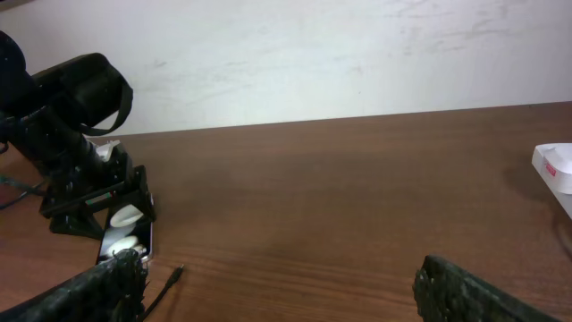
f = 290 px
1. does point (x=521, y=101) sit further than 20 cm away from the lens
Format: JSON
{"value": true}
